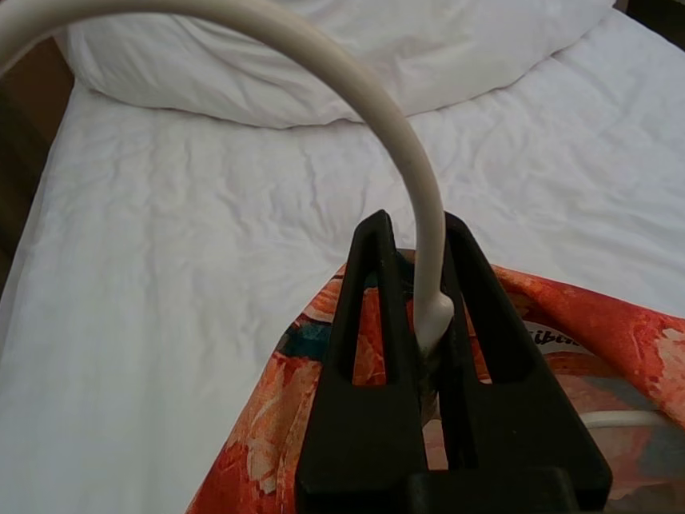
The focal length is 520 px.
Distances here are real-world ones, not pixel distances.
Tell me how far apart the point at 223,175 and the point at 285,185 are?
118mm

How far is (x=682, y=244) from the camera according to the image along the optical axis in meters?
0.590

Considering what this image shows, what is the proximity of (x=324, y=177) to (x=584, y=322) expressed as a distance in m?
0.724

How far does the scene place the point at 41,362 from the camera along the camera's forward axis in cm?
63.1

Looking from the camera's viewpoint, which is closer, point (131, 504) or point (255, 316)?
point (131, 504)

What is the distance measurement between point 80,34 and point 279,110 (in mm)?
476

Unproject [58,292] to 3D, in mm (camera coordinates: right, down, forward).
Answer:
(-382, 47, 716)

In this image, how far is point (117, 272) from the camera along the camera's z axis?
72.5cm

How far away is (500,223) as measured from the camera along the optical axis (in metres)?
0.672

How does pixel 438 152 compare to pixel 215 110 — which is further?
pixel 215 110

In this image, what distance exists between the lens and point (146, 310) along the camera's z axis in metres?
0.669

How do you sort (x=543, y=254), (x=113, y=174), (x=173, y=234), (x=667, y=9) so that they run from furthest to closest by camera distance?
1. (x=667, y=9)
2. (x=113, y=174)
3. (x=173, y=234)
4. (x=543, y=254)

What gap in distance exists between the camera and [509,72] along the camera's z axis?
2.906 feet

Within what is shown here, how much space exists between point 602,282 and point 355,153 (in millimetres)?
429

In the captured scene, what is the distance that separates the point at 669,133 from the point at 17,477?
3.005ft

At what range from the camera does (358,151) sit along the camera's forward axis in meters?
0.846

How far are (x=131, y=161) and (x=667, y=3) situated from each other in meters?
1.740

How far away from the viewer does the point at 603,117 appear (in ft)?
2.575

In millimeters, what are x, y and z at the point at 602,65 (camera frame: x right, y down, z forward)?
(455, -334, 886)

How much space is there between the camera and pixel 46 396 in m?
0.596

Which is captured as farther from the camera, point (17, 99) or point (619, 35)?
point (17, 99)

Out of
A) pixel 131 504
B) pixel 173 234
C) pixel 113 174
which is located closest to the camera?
pixel 131 504

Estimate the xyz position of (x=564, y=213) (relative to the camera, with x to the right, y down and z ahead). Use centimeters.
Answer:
(28.8, -5.6, 66.2)
